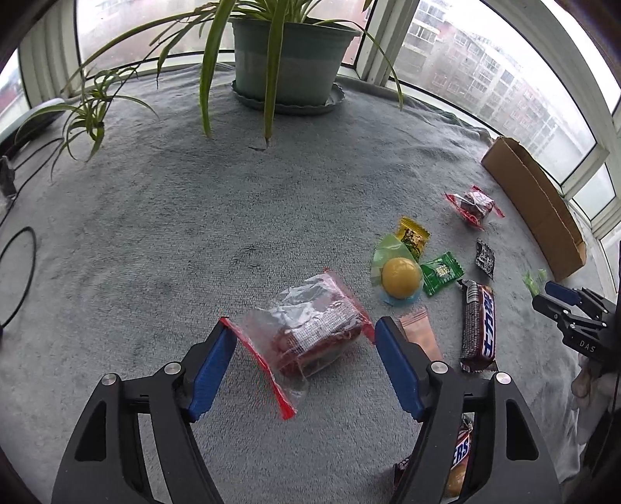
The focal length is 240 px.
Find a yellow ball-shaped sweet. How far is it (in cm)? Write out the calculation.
Pixel: (402, 275)
Edges: (401, 257), (401, 299)
Size in the image = 299 − 257 = 42 px
Physical size ≈ 2.7 cm
Depth = focal length × physical size / size in the image = 240 × 2.7 / 42 = 15.4 cm
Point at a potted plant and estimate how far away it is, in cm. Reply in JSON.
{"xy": [290, 76], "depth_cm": 19.5}
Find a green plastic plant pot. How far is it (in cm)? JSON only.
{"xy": [313, 51], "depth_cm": 16.9}
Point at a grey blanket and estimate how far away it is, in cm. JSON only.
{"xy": [177, 230], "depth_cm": 14.7}
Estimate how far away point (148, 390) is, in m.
0.057
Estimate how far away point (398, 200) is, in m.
0.199
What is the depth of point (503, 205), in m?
0.253
